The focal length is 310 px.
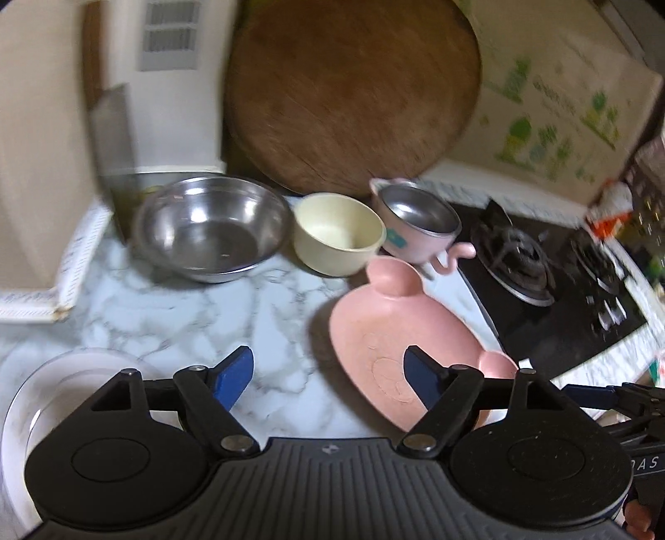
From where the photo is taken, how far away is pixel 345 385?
0.958 feet

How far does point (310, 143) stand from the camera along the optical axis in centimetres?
40.7

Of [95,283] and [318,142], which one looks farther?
[318,142]

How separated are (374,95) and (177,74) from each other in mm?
258

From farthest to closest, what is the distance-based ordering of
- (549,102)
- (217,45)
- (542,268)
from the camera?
(549,102)
(542,268)
(217,45)

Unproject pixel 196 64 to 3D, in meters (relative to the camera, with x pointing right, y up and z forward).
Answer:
(-0.159, 0.257, 0.282)

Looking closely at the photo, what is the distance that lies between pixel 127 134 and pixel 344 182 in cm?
33.0

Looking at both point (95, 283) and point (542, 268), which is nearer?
point (95, 283)

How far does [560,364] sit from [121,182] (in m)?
0.66

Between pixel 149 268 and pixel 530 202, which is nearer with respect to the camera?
pixel 149 268

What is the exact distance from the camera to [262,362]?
0.29 metres

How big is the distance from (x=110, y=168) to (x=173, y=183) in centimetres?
9.2

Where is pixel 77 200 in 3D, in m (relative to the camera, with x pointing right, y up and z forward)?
(-0.259, 0.080, 0.234)

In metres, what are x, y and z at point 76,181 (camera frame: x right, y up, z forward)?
(-0.256, 0.098, 0.226)

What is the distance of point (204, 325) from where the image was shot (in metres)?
0.30

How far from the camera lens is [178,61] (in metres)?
0.27

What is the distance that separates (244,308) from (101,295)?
6.72 inches

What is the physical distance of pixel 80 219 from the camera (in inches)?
9.76

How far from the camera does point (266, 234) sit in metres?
0.38

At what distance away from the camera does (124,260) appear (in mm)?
324

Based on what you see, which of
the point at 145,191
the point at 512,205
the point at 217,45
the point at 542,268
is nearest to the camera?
the point at 217,45

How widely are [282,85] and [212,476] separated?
392mm

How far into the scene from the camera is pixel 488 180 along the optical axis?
0.69 meters
